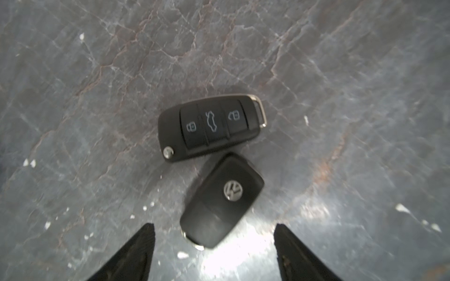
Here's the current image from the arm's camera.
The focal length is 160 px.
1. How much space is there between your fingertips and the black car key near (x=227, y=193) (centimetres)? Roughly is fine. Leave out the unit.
2
